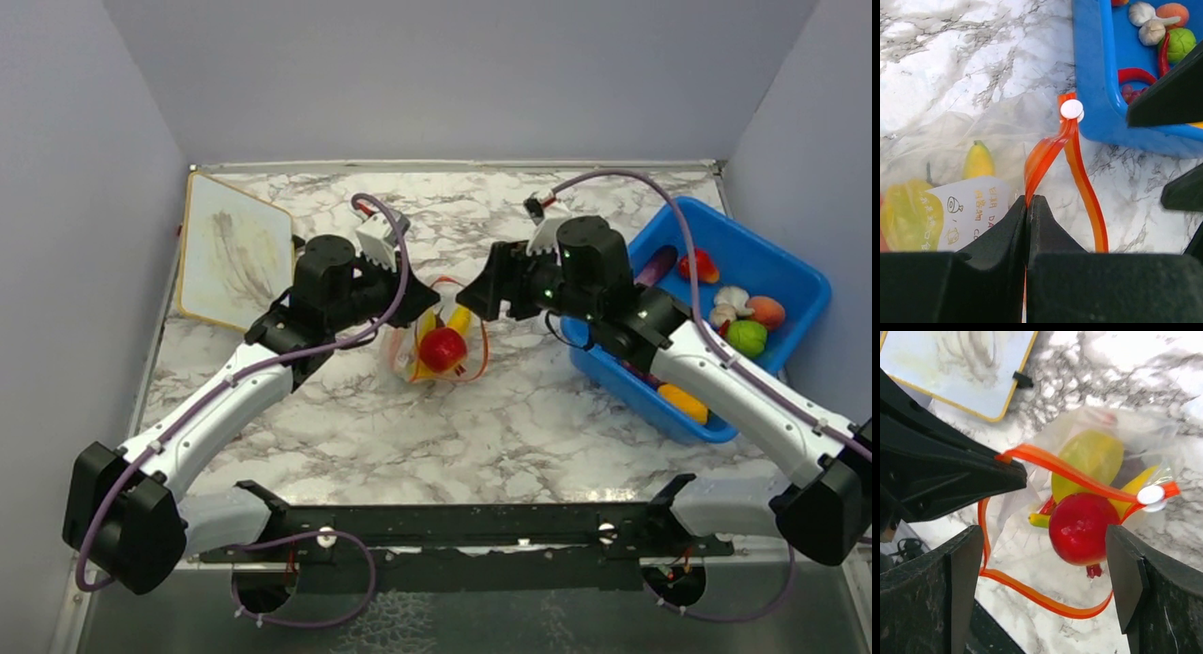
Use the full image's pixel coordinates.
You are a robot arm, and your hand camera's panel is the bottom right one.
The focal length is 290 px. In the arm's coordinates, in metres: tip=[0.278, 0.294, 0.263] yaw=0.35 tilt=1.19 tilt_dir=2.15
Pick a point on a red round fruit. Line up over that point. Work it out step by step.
Red round fruit: at (1084, 527)
Where the gripper would land: (1151, 552)
Error right in the picture ≈ -0.030 m
Error up in the picture ≈ 0.017 m
Picture right, in the arm's axes = (cos(yaw), sin(yaw)) = (cos(0.35), sin(0.35)) = (0.939, 0.343)
Picture up, in the arm's axes = (-sin(yaw), cos(yaw)) = (-0.343, 0.939)
Move = error right * picture right + error up * picture up = -0.030 * (0.939, 0.343) + 0.017 * (-0.343, 0.939) = (-0.034, 0.006) m
Goal = tip + move = (0.278, 0.294) + (-0.034, 0.006) = (0.244, 0.300) m
Length of the move = sqrt((-0.034)^2 + 0.006^2) = 0.035 m
Already lined up (within 0.02 m)? 0.035 >= 0.02, so no
